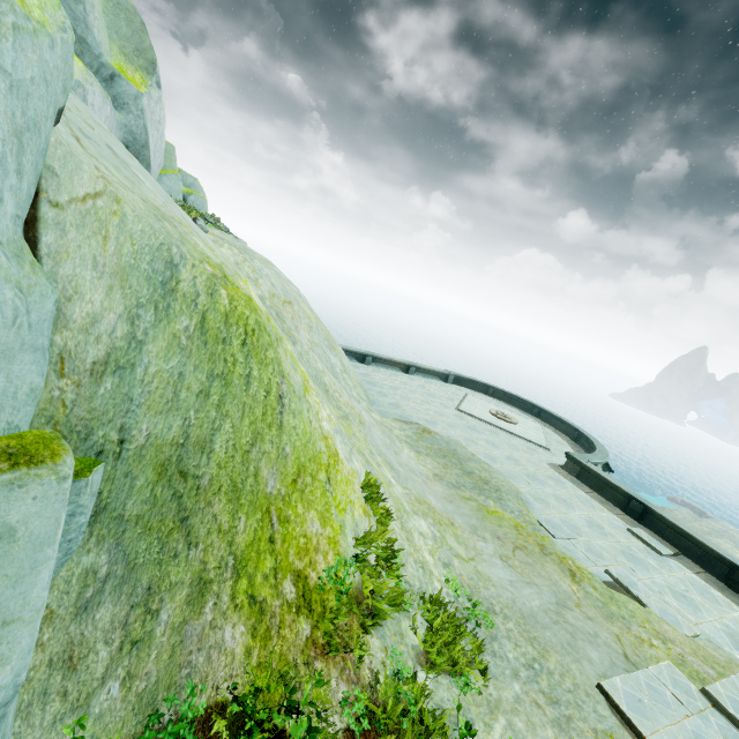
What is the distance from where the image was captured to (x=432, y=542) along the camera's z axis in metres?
8.10

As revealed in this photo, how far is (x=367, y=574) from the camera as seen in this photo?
222 inches

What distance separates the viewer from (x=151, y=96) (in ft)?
49.2

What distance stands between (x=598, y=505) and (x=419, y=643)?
1383 cm

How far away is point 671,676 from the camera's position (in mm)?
7137

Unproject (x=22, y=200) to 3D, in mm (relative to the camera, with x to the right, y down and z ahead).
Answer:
(-2738, -1335, 2916)

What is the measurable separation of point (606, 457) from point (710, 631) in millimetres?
11148

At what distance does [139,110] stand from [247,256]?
24.1ft

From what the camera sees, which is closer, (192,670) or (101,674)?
(101,674)

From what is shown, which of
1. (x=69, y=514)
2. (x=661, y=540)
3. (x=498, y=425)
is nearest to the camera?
(x=69, y=514)

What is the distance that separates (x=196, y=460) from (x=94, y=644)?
1703 millimetres

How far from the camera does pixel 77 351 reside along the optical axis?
10.8ft

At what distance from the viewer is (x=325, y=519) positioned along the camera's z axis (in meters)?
5.21

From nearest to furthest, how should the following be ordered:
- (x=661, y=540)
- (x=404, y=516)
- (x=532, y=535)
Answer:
(x=404, y=516), (x=532, y=535), (x=661, y=540)

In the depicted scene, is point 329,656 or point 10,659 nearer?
point 10,659

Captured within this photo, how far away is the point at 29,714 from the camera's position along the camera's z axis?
117 inches

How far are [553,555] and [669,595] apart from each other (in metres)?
4.53

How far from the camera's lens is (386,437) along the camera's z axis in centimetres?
1191

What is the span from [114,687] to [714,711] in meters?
9.77

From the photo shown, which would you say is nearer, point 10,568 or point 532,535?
point 10,568

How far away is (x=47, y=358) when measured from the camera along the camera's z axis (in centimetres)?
315

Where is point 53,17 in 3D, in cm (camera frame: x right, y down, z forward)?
(-253, -281, 296)

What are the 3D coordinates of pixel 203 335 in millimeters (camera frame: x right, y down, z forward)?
(-1813, -373, 4043)
